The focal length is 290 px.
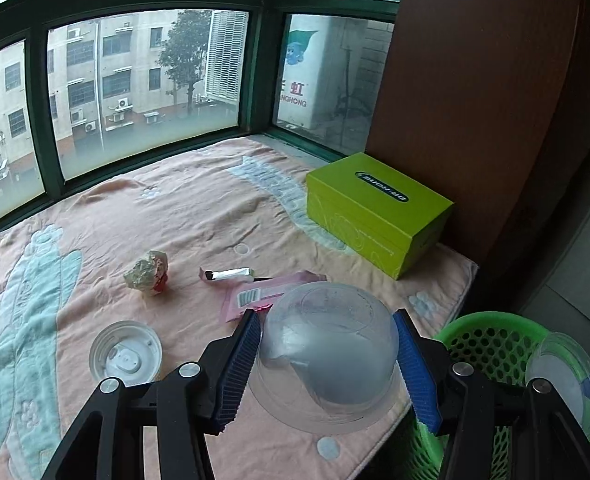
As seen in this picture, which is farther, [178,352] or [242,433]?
[178,352]

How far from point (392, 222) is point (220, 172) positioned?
41.8cm

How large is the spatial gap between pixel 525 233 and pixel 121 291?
3.023 ft

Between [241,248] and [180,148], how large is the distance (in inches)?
17.86

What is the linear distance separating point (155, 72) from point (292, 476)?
81.3 centimetres

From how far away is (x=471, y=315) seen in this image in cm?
30.5

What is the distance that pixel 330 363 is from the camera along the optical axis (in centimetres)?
9.3

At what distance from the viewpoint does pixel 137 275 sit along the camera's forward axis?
320 millimetres

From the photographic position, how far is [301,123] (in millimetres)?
1052

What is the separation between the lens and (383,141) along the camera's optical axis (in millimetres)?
489

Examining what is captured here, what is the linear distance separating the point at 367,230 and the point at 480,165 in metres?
0.220

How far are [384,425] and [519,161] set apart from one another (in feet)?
1.349

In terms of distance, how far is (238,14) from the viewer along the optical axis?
0.611 metres

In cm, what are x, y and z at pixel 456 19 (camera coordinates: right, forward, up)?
(24.0, 29.1, 34.8)

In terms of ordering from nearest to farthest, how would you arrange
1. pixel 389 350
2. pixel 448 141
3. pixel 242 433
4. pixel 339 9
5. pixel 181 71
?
1. pixel 389 350
2. pixel 242 433
3. pixel 448 141
4. pixel 339 9
5. pixel 181 71

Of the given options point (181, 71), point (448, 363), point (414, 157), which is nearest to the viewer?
point (448, 363)

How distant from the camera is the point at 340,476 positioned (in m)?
0.194

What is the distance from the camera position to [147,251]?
0.410 m

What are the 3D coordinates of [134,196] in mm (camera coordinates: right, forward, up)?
(-337, 528, 90)

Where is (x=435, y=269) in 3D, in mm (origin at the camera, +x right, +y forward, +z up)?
(226, 422, -47)

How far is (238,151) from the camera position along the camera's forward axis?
72.9cm

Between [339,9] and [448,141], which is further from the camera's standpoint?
[339,9]
